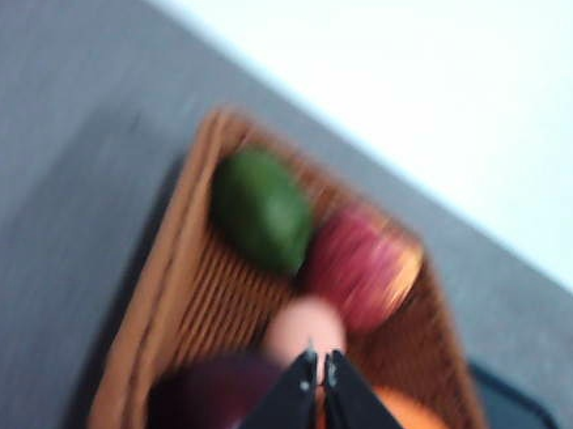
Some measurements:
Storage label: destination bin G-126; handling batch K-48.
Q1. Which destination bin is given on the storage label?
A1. The destination bin is G-126.

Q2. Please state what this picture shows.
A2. The picture shows a brown container holding several colourful items resembling fruit and an egg on a grey surface, with dark gripper fingers at the lower edge.

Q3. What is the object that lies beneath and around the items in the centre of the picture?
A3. A brown basket or tray

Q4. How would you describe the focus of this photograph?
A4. Blurry and out of focus

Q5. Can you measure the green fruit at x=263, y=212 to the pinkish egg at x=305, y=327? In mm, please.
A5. I'd say 85 millimeters.

